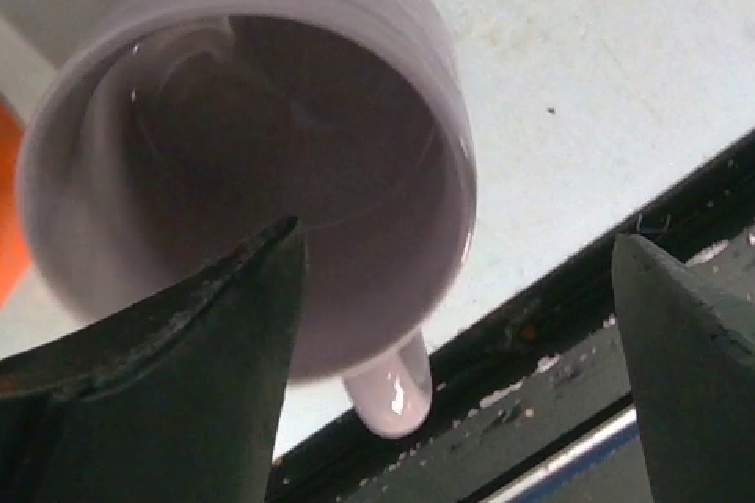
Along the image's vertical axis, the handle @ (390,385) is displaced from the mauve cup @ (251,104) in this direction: down.
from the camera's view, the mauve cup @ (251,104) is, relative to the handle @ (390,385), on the left.
